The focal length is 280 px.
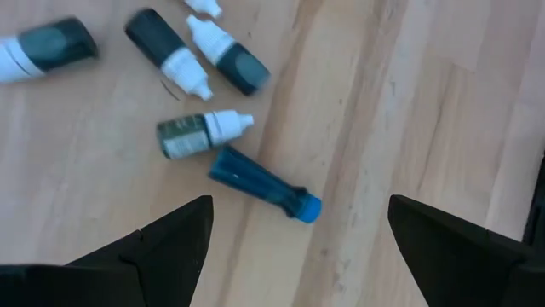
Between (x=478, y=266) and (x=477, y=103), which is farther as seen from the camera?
(x=477, y=103)

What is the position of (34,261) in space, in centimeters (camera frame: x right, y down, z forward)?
(-11.7, 5.1, 13.3)

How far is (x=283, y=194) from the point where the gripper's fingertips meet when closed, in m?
0.038

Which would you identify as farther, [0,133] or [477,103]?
[477,103]

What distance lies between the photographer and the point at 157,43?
0.431 ft

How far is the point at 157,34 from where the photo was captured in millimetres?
131

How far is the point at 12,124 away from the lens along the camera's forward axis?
128 mm

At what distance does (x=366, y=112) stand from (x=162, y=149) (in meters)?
0.125

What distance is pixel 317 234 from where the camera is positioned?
0.170 m

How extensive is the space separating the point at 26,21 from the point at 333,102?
162 mm

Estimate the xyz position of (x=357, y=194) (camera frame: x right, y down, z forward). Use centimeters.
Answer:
(5.3, 2.5, 17.7)

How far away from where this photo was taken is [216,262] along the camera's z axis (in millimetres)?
155

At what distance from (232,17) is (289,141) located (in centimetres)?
7.7

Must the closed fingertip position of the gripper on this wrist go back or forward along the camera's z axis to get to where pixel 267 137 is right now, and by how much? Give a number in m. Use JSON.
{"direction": "forward", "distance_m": 0.050}

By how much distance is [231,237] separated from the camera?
0.157 metres

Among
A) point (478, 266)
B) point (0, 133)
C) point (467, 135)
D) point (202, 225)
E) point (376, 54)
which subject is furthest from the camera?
point (467, 135)

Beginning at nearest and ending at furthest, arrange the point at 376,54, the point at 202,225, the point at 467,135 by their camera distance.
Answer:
the point at 202,225 → the point at 376,54 → the point at 467,135

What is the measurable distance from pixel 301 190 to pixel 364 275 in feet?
0.259

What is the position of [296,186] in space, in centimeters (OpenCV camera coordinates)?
(1.3, 1.8, 16.5)

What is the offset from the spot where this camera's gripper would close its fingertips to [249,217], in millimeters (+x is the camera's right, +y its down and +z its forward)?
(-24, 16, 49)

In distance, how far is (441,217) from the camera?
0.271ft

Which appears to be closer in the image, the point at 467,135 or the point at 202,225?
the point at 202,225

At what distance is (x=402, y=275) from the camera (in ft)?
0.618

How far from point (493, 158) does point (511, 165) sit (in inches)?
0.77

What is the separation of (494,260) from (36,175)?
0.179 meters

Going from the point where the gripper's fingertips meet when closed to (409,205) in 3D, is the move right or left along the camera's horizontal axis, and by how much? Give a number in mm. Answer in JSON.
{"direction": "right", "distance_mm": 36}

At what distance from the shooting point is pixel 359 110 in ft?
0.579
